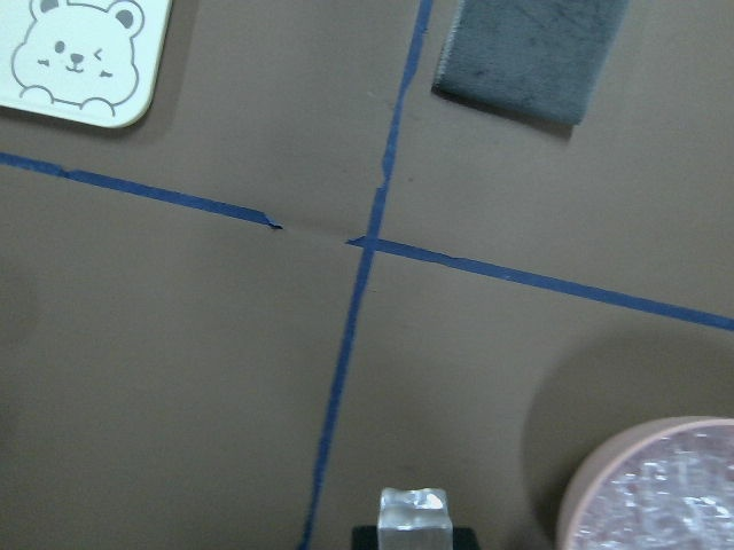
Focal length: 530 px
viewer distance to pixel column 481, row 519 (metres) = 0.426
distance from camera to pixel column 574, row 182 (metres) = 0.422
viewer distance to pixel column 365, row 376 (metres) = 0.432
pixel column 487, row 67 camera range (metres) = 0.412
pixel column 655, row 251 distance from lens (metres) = 0.418
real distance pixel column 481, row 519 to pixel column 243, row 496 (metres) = 0.194
